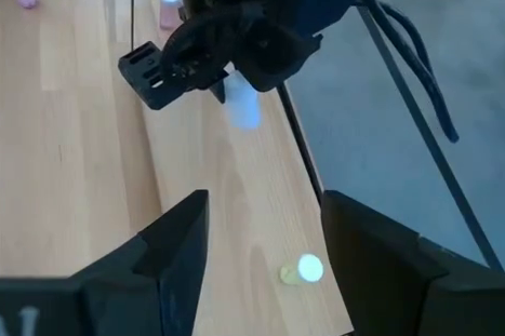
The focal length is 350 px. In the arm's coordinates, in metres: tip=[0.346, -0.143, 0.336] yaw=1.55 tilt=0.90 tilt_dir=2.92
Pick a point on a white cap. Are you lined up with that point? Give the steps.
White cap: at (310, 267)
Where the gripper would land, going straight down: (165, 301)
Offset right in the image ~ 0.133 m
Offset up in the image ~ 0.026 m
Image right, in the arm's axes = (cos(yaw), sin(yaw)) = (cos(1.55), sin(1.55)) = (0.021, 1.000)
Image up, in the arm's axes = (-sin(yaw), cos(yaw)) = (-1.000, 0.021)
Move = offset right * image right + offset up * image up = 0.133 * (0.021, 1.000) + 0.026 * (-1.000, 0.021) = (-0.023, 0.134) m
Target = tip + move = (0.346, -0.143) + (-0.023, 0.134) = (0.323, -0.009) m
Length of the move = sqrt((-0.023)**2 + 0.134**2) = 0.136 m
Lined up (within 0.02 m)? 0.136 >= 0.02, so no
